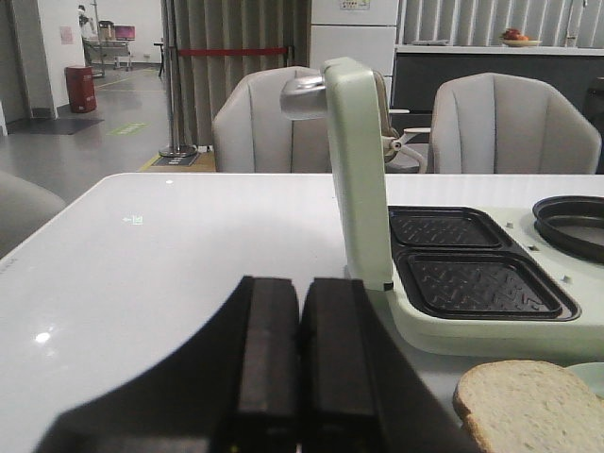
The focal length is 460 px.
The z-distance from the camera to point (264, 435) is 0.071 metres.
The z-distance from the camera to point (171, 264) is 0.568 metres.
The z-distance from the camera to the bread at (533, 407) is 0.304 metres.
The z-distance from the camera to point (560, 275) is 0.433 metres.
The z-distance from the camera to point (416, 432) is 0.067 metres.
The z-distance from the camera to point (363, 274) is 0.347 metres.
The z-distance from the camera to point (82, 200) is 0.771 metres.
